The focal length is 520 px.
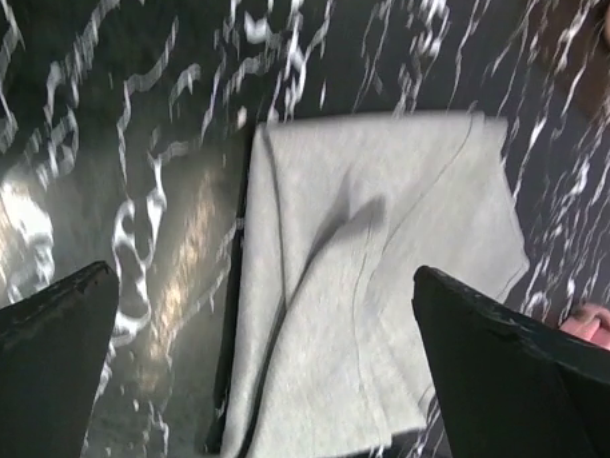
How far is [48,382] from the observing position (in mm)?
99

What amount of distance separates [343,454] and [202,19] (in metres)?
0.36

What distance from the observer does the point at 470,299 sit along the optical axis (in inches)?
4.67

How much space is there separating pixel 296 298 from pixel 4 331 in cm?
26.6

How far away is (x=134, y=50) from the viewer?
240 mm

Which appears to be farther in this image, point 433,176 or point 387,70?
point 433,176

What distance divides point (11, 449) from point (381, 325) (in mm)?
355

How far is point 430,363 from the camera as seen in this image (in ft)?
0.46

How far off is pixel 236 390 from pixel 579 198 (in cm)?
45.2

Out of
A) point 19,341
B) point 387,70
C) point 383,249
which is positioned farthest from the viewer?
point 383,249

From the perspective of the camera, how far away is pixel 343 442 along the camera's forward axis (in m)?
0.41

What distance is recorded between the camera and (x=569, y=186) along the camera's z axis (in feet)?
1.85

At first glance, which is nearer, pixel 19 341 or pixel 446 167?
pixel 19 341

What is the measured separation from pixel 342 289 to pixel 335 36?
172mm

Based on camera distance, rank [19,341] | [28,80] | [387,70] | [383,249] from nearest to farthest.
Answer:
[19,341] → [28,80] → [387,70] → [383,249]

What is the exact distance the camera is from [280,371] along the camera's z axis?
1.115 ft

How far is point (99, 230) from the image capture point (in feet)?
0.84

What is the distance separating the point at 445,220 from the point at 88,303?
1.178 ft

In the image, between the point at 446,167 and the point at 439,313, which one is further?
the point at 446,167

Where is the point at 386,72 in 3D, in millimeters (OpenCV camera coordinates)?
(54, -105, 348)

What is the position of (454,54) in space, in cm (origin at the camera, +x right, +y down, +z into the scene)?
(11.1, -13.0, 38.7)

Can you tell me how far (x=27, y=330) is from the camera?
0.297 feet

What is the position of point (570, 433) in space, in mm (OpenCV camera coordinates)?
(38, 29, 78)
